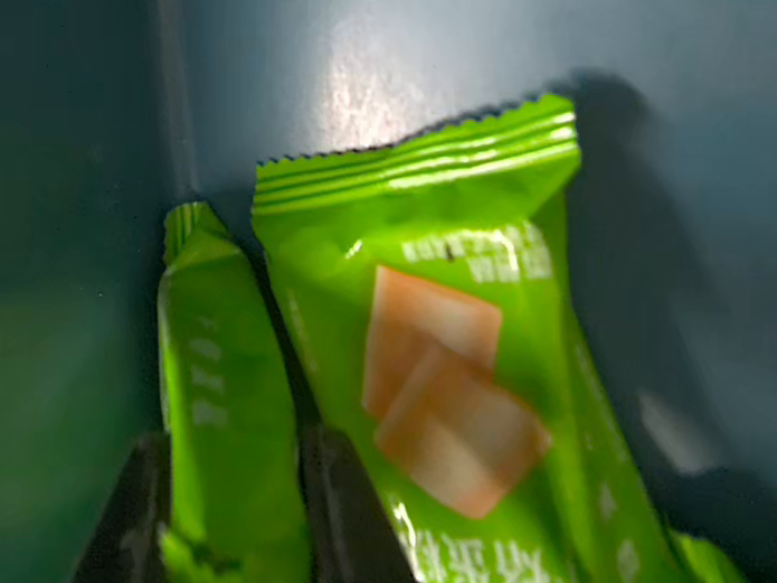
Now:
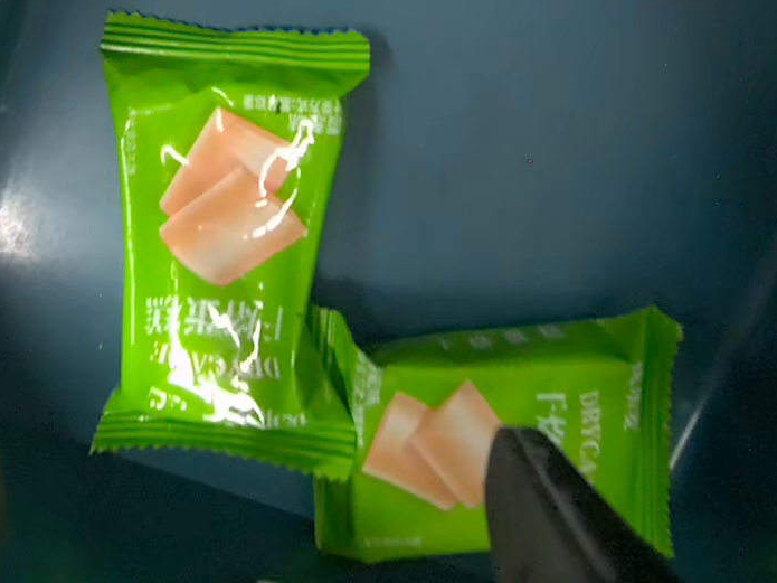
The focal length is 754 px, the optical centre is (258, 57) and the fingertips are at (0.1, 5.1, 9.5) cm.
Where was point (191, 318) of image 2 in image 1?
[456, 564]
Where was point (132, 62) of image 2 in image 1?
[281, 225]
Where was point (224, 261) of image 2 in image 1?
[466, 481]
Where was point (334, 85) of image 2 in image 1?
[522, 196]
